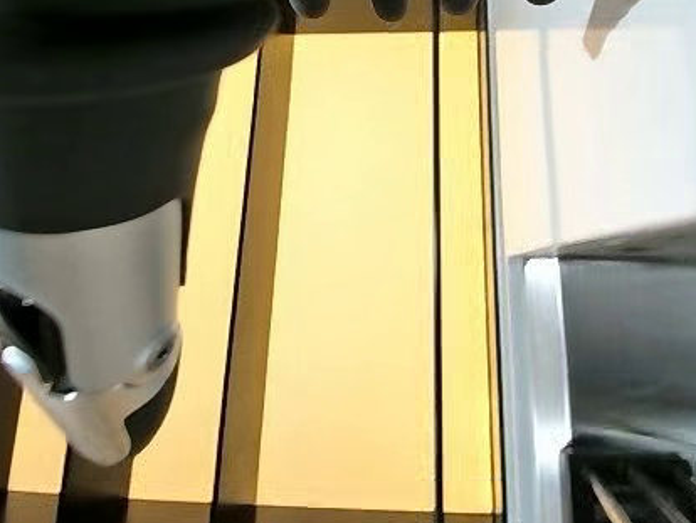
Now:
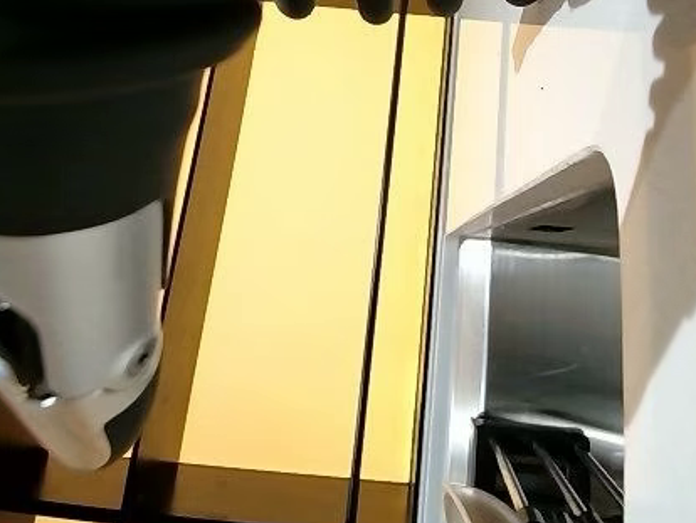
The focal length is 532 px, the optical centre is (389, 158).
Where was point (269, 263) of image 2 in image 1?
[327, 295]
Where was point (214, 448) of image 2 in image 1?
[292, 488]
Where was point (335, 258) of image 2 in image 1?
[392, 284]
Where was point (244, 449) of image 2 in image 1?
[321, 488]
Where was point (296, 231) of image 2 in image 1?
[351, 260]
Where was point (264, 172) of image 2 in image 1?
[313, 204]
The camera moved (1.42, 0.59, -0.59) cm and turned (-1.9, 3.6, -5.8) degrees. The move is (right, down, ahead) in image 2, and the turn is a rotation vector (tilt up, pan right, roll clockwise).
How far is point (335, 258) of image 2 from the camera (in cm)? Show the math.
Same point in image 1: (392, 284)
Lens distortion: small
Corrected for the turn = (392, 284) rotated by (1.9, -3.6, 5.8) degrees = (347, 264)
Disparity in x = 347 − 335 = 12 px
Pixels from centre = 347 − 389 = -42 px
Depth = (focal length × move right − pixels from centre × move ahead) / disparity = (532 × 1.42 − (-42) × (-0.59)) / 12 = (755.44 − 24.78) / 12 = 730.66 / 12 = 60.9 cm
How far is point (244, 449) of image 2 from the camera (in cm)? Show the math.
Same point in image 1: (321, 488)
Lens distortion: small
Corrected for the turn = (321, 488) rotated by (1.9, -3.6, 5.8) degrees = (256, 458)
Disparity in x = 256 − 244 = 12 px
Pixels from centre = 256 − 389 = -133 px
Depth = (focal length × move right − pixels from centre × move ahead) / disparity = (532 × 1.42 − (-133) × (-0.59)) / 12 = (755.44 − 78.47) / 12 = 676.97 / 12 = 56.4 cm
